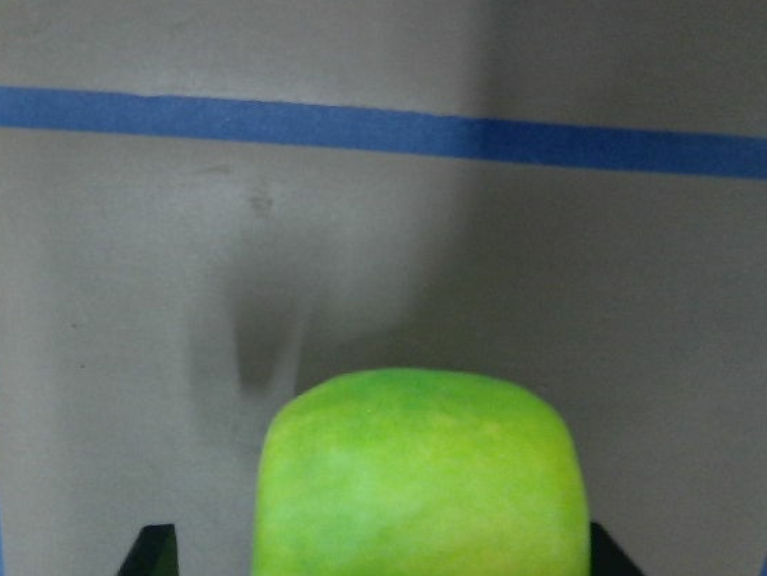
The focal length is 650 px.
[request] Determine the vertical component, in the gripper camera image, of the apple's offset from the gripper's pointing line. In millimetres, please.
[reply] Up by 24 mm.
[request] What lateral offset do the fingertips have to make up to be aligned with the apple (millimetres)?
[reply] Right by 6 mm.
